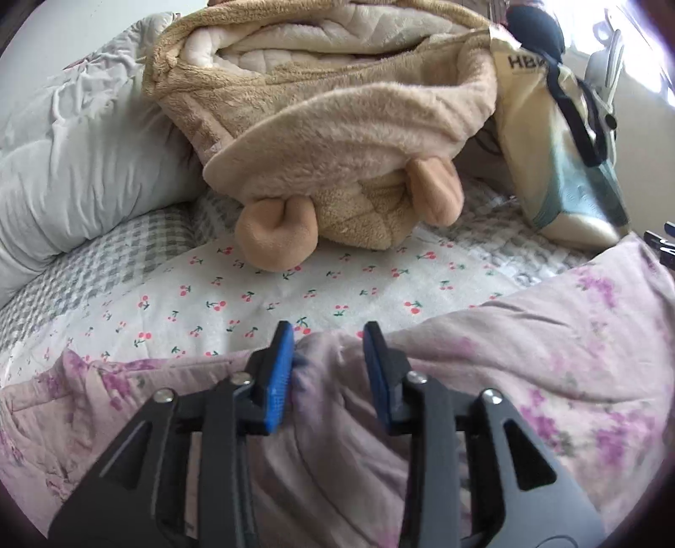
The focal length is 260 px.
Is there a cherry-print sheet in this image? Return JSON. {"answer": true}
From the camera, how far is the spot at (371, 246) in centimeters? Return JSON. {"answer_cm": 23.2}
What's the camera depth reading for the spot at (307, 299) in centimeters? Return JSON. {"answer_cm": 20.8}
